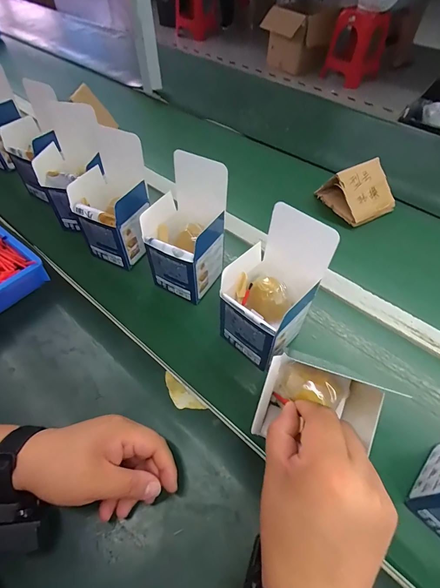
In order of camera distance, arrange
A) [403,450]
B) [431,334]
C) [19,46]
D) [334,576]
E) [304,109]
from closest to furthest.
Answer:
1. [334,576]
2. [403,450]
3. [431,334]
4. [304,109]
5. [19,46]

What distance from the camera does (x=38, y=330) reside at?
0.444 m

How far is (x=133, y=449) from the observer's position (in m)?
0.300

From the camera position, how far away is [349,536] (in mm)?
183

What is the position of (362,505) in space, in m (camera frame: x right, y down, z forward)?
(0.084, 0.125, 0.186)

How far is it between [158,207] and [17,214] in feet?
1.984

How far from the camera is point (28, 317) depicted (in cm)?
44.9

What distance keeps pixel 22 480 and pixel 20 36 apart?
1260 millimetres

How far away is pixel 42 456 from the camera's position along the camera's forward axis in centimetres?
27.8

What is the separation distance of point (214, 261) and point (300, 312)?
15.7cm

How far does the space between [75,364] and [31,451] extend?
6.13 inches

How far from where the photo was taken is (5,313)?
1.452 feet

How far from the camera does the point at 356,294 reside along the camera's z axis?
49.1 cm

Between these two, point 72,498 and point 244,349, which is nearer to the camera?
point 72,498

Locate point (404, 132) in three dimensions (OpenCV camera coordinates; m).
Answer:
(0.428, -0.374, 0.728)

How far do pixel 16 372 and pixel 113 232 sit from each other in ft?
0.753

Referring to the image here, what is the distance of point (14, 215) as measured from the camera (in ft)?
2.723

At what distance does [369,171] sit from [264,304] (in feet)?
1.255

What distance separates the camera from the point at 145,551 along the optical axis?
0.997 feet

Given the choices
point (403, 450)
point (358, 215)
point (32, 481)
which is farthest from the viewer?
point (358, 215)

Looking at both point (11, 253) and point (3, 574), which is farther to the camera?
point (11, 253)

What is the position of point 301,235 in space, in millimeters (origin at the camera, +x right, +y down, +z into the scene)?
(88, -62, 337)

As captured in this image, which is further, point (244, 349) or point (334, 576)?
point (244, 349)
